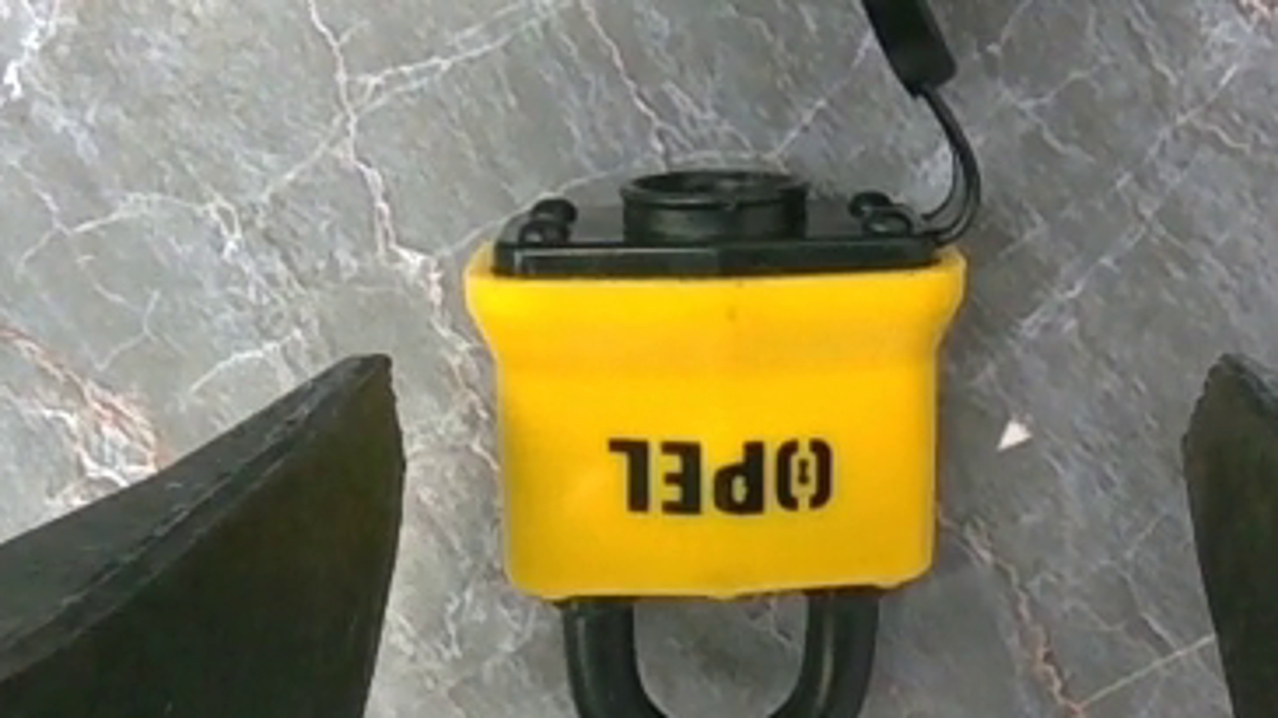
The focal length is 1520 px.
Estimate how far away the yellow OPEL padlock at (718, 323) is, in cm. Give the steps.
Physical size ≈ 4.6 cm
Endpoints: (467, 290), (936, 353)
Size in the image = √((936 − 467)² + (353 − 290)²) = 473 px
Depth = focal length × physical size ÷ size in the image = 1520 × 4.6 ÷ 473 = 14.8 cm
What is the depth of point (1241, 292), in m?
0.174
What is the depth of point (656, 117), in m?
0.173
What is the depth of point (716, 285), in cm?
14.5
